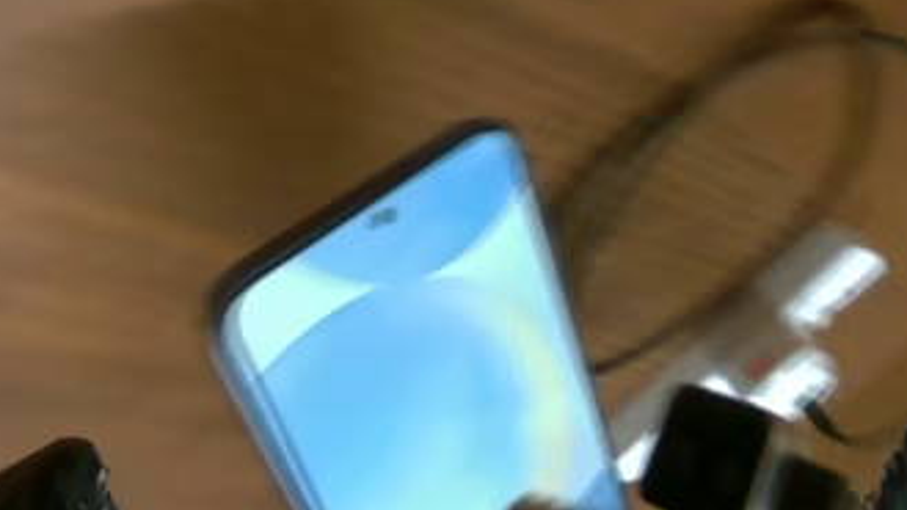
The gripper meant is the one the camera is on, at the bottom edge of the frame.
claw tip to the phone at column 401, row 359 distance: 8.6 centimetres
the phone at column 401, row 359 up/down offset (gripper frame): 4.0 centimetres down
